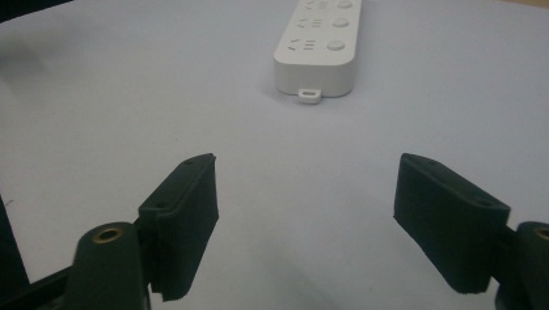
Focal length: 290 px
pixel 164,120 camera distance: 24.5 cm
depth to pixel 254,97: 25.5 cm
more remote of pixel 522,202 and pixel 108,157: pixel 108,157
